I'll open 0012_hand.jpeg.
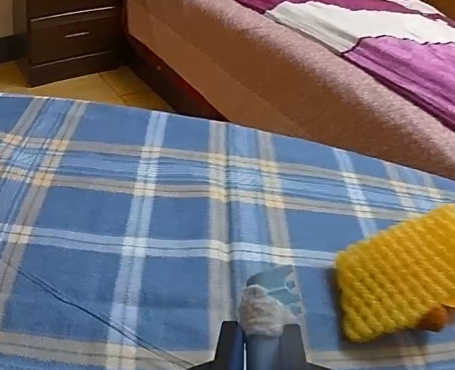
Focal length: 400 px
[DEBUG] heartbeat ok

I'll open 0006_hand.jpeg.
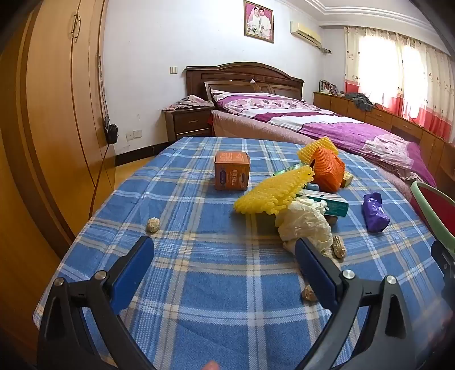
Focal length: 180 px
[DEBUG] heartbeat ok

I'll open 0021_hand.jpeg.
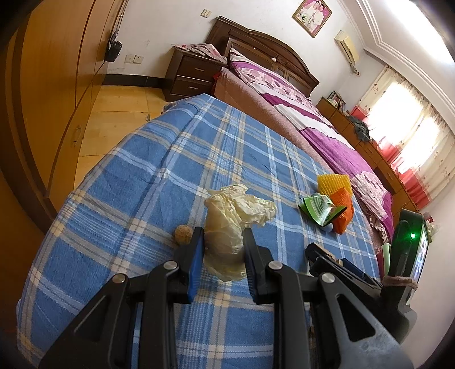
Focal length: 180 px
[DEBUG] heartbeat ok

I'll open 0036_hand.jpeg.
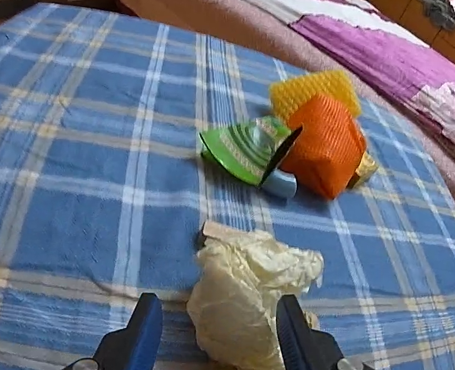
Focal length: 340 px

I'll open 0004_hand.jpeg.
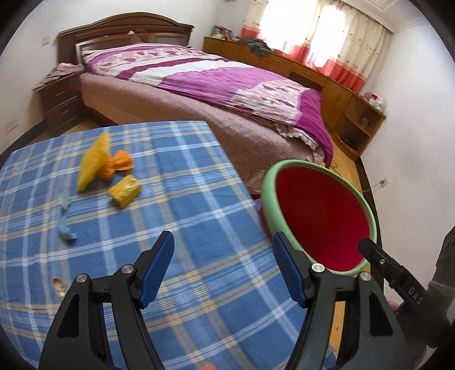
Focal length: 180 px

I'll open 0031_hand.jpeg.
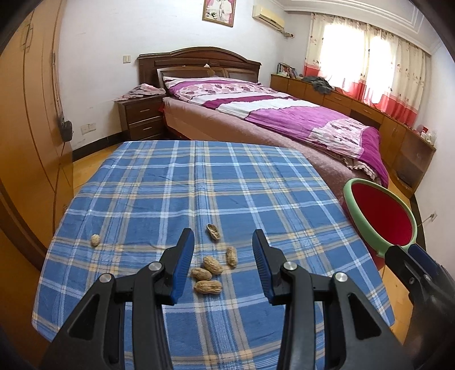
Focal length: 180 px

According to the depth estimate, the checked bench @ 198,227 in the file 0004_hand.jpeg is 21.5 centimeters from the camera.
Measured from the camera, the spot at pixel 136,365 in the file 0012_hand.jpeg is 15.7 centimeters away.
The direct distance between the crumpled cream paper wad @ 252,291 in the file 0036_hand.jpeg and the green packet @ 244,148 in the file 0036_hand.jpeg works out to 12.6 centimeters.
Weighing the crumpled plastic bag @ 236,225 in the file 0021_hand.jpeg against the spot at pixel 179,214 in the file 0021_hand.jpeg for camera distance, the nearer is the crumpled plastic bag @ 236,225 in the file 0021_hand.jpeg.
